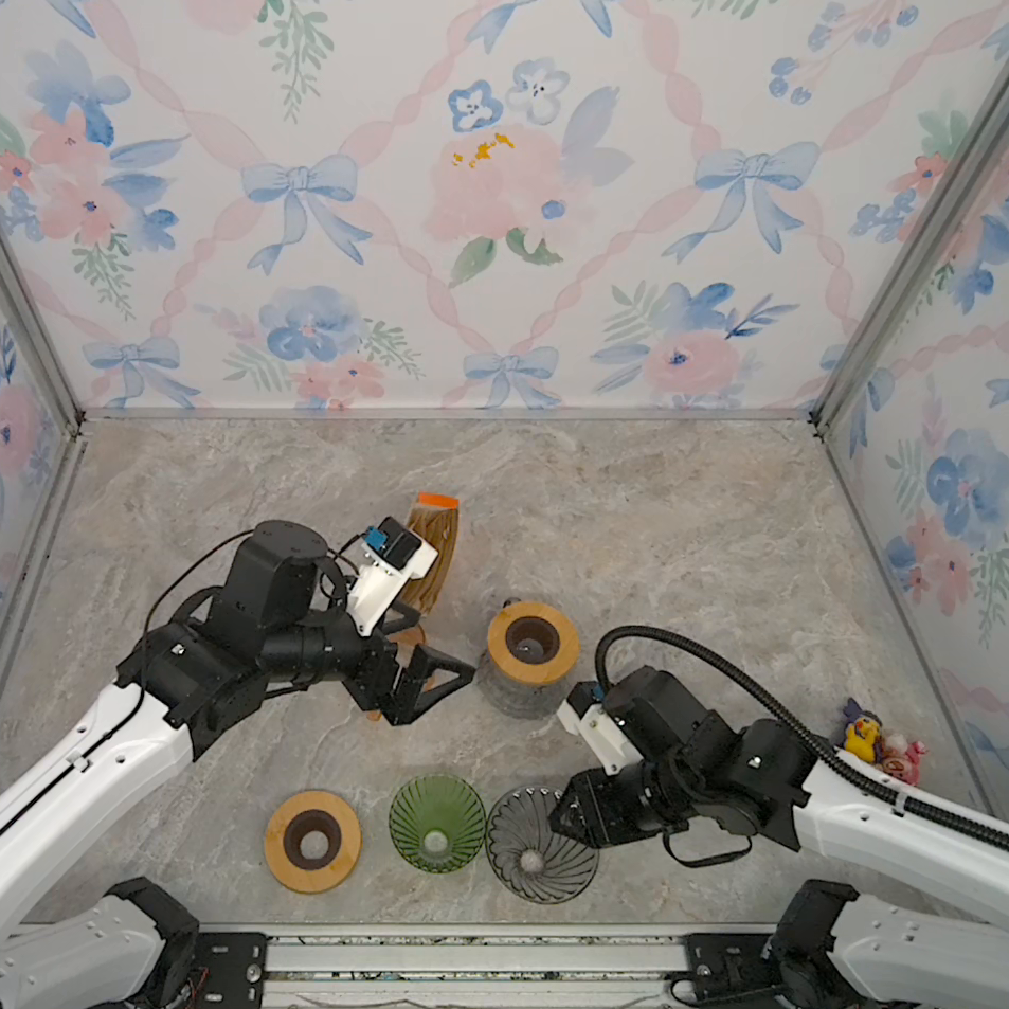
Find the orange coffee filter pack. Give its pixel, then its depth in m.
(434, 519), 1.010 m
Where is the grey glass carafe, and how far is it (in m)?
(517, 698), 0.897 m
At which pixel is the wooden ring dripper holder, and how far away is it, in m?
(552, 669), 0.854 m
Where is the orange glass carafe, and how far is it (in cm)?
(408, 645), 64.1 cm
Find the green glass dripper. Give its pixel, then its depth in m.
(437, 824), 0.832 m
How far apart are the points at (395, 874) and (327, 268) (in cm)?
75.9
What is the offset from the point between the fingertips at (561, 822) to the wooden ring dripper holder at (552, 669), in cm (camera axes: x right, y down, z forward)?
0.1, -14.2, 5.5
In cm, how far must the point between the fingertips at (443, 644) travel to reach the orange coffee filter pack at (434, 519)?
30.8
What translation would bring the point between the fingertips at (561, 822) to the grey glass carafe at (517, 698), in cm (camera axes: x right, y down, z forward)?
-3.1, -10.0, 9.8
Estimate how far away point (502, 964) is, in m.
0.769
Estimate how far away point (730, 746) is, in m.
0.646
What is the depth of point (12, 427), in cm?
112.0
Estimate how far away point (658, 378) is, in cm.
124.3
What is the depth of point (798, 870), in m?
0.827
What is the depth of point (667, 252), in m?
1.078
